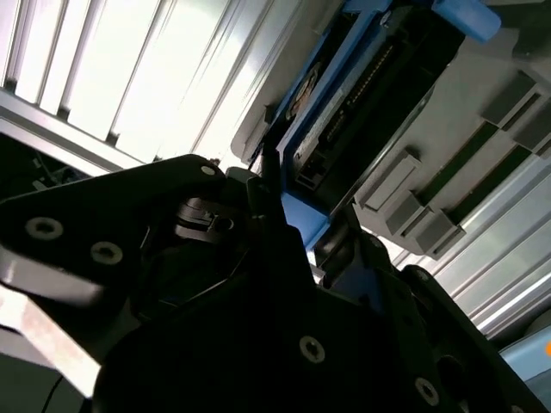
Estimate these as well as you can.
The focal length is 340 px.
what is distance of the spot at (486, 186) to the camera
27.4 centimetres
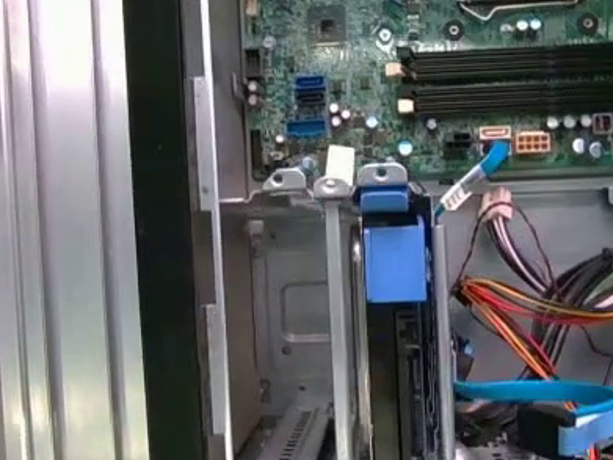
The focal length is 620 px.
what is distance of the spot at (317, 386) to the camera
36.8 centimetres
